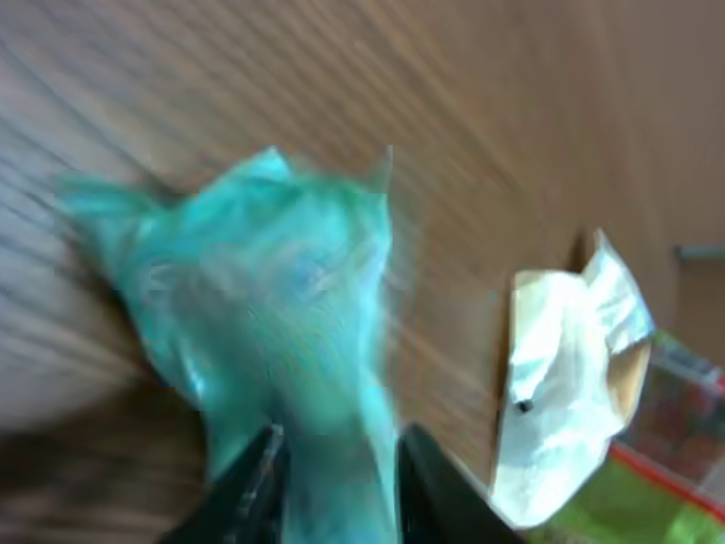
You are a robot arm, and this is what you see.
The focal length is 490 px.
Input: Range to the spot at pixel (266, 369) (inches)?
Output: 4.5in, roughly.
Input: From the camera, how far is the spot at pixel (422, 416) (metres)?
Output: It's 0.224m away.
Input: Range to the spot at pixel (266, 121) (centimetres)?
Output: Close to 15.3cm.
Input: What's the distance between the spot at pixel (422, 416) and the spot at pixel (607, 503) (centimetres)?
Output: Roughly 15.8cm.
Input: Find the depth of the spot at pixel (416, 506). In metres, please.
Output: It's 0.074m away.
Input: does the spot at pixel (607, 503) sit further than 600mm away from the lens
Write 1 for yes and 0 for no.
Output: 0
